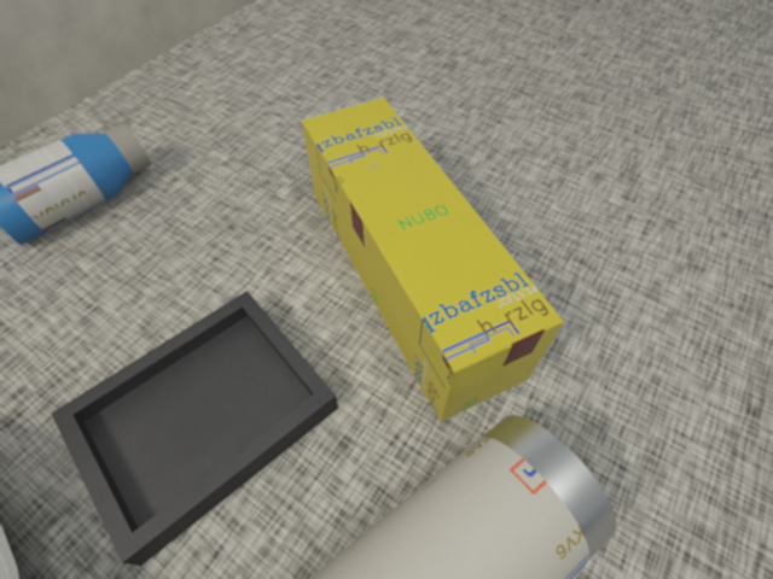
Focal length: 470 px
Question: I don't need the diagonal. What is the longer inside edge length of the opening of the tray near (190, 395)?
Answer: 9.0 cm

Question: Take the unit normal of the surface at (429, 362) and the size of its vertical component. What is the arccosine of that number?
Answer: 90°

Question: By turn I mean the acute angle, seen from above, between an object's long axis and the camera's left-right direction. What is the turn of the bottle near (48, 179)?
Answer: 44°

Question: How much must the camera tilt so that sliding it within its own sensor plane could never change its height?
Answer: 34°

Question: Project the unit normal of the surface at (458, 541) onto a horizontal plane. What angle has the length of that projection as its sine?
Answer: 11°

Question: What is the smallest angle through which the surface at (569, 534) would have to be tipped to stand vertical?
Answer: 55°

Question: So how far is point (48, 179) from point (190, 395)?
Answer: 16.0 cm

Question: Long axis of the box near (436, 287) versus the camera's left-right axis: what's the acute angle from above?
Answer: 64°

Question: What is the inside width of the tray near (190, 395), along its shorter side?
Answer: 6.4 cm

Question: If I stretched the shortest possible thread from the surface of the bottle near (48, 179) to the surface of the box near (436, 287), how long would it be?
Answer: 11.0 cm

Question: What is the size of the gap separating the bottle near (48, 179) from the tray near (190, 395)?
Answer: 12.1 cm

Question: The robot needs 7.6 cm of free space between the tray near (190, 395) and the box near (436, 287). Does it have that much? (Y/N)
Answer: N

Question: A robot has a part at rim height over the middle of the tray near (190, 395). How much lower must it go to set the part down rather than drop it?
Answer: 1.0 cm

